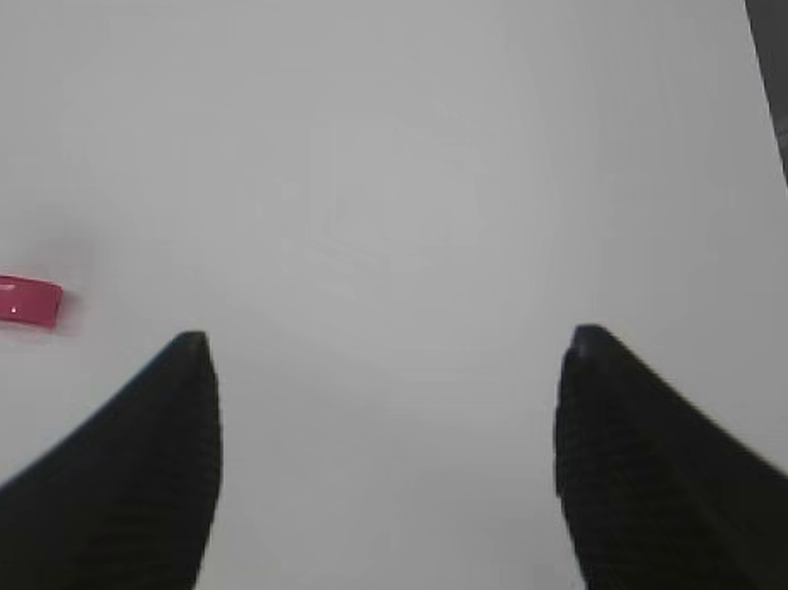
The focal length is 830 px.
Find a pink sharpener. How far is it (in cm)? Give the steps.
Pixel: (11, 300)
Edges: (6, 321), (13, 276)
Size in the image = √((13 - 6)² + (321 - 276)²) = 46 px
True size ≈ 1.9 cm
Distance = focal length · true size / size in the image = 830 · 1.9 / 46 = 34.3 cm
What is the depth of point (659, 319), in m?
0.434
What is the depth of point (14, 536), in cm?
7.0
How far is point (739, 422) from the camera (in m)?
0.427
